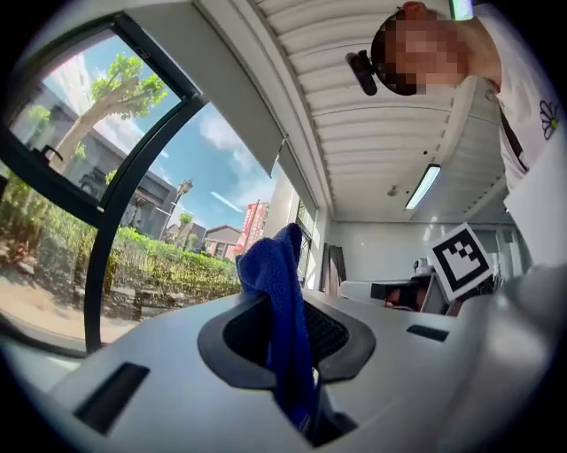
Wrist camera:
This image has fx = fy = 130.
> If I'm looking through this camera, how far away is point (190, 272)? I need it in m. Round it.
0.7 m.
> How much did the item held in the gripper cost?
I can't tell its price from the photo.
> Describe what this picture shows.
A wide-angle view from a gripper holding a blue cloth over a pale surface, with a large window on the left and a person leaning in at the upper right.
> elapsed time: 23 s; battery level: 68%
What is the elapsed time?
The elapsed time is 23 s.
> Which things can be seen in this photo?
A blue cloth, dark gripper jaws, a window, trees, a person, a ceiling light and a black-and-white square marker are in view.
